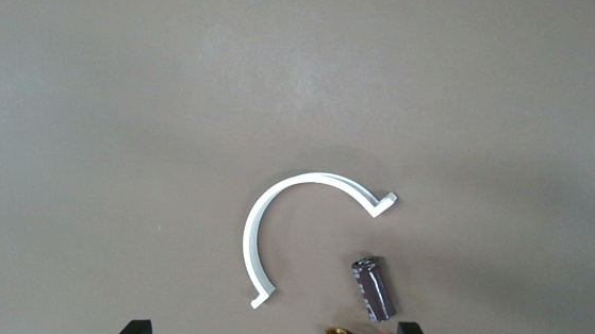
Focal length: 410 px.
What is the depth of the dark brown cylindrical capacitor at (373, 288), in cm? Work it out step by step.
Real size: about 6.5 cm
Edges: (363, 259), (384, 320)
Size in pixels = sqrt((384 - 363)^2 + (320 - 259)^2) = 65 px
Distance = focal length * real size / size in pixels = 410 * 6.5 / 65 = 41.0 cm
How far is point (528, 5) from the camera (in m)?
0.37
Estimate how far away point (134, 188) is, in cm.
51.6
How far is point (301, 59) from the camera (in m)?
0.43
